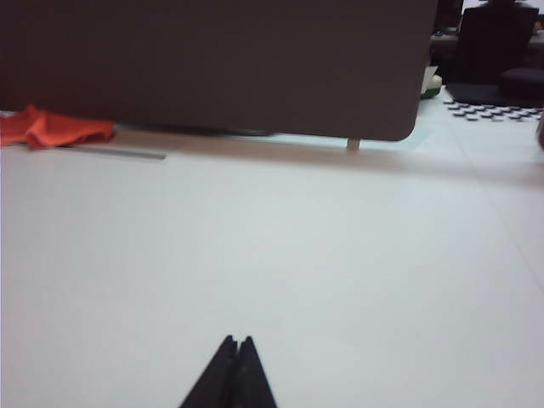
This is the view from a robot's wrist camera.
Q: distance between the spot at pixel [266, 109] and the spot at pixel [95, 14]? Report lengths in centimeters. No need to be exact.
35 cm
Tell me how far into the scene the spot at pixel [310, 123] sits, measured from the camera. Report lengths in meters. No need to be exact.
0.72 m
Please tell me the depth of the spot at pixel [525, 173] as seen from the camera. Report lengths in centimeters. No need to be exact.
64 cm
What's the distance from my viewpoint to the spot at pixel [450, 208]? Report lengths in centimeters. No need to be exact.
53 cm
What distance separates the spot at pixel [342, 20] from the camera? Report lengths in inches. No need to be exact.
25 in
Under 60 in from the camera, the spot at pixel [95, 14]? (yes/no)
yes
